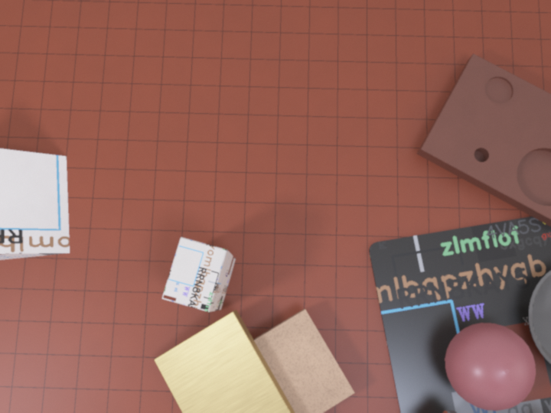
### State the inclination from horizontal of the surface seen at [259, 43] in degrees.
roughly 0°

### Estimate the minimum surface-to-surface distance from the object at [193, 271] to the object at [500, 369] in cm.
roughly 18.8cm

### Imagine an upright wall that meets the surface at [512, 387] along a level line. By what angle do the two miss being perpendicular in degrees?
roughly 23°

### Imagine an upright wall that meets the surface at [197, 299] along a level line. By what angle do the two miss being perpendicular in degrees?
roughly 0°

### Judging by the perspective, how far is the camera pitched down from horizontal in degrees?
roughly 80°

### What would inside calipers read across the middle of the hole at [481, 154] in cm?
roughly 1.3cm

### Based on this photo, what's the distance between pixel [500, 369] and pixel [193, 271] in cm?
roughly 23.5cm

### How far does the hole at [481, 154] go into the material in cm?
roughly 1.1cm

